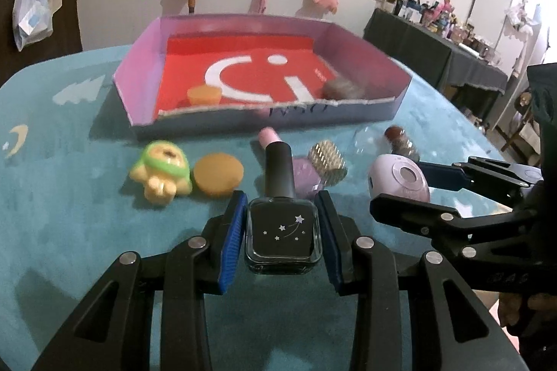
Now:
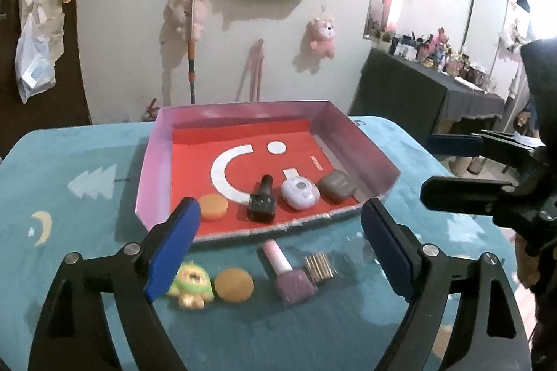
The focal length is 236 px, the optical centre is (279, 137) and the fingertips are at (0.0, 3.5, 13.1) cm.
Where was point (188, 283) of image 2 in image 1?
[160, 160]
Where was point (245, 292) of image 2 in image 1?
[233, 179]
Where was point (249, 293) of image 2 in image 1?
[238, 180]
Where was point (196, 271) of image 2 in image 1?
[173, 149]
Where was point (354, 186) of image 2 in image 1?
[362, 92]
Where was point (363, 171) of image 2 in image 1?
[370, 85]
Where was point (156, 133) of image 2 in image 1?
[145, 36]
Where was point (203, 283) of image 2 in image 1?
[180, 165]
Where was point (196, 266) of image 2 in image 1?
[173, 145]
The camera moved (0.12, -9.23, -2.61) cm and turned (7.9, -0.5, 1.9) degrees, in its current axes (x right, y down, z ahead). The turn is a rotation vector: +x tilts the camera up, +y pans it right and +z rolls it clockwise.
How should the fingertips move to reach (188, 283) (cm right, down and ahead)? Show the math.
Same point in image 1: (160, 160)
Lens distortion: too large to triangulate
Depth ≈ 16.9 cm
Right of the camera ≈ -8.1 cm
Down from the camera ≈ 13.0 cm
From the fingertips = (right, down, depth) − fingertips = (-8.1, 13.0, 16.9) − (0.0, 3.5, 13.1) = (-8.1, 9.5, 3.8) cm
Is that point where the fingertips would close? no
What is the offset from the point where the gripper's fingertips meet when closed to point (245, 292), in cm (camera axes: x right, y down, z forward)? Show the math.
Same point in image 1: (233, 179)
Lens distortion: too large to triangulate
Depth ≈ 18.7 cm
Right of the camera ≈ -3.2 cm
Down from the camera ≈ 14.7 cm
From the fingertips = (right, down, depth) − fingertips = (-3.2, 14.7, 18.7) − (0.0, 3.5, 13.1) = (-3.2, 11.2, 5.6) cm
Is that point where the fingertips would close? no
